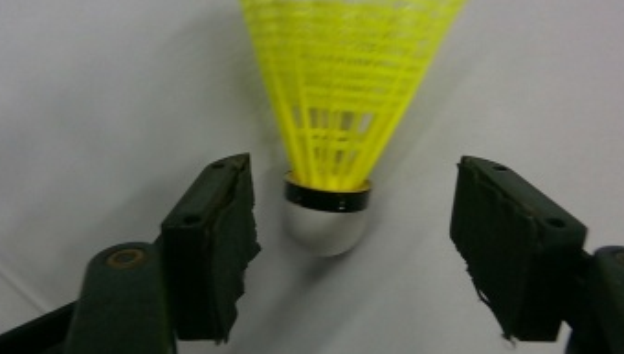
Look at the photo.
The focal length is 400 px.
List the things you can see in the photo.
A yellow shuttlecock, two dark gripper fingers and a pale surface.
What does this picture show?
A yellow badminton shuttlecock with a black band and a white rounded base lies on a pale surface between two dark gripper fingers.
What is the depth value of the yellow skirt at (347,70) (inches)?
about 3.8 inches
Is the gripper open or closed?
The gripper is open.
